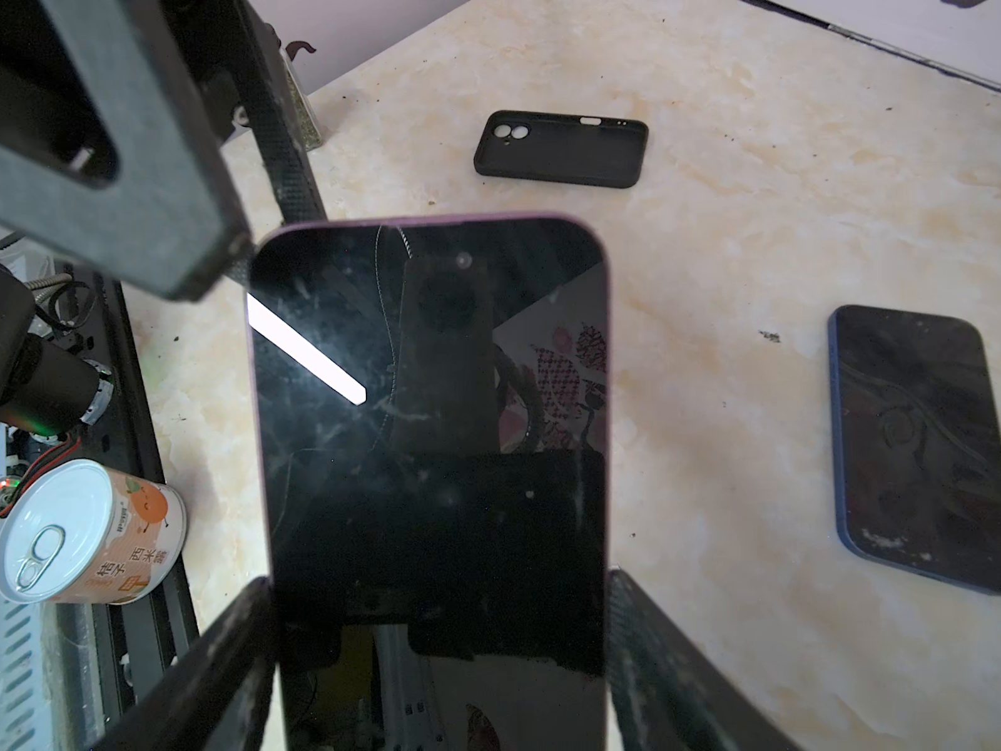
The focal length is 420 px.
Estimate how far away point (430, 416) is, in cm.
8.1
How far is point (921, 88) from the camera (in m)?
0.348
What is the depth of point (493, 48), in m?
0.496
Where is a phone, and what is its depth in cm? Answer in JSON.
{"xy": [926, 509], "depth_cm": 21.6}
